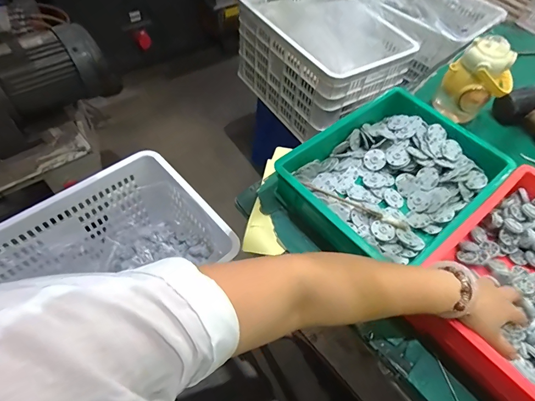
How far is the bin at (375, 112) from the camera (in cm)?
62.2
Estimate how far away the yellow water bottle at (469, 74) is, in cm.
69.5
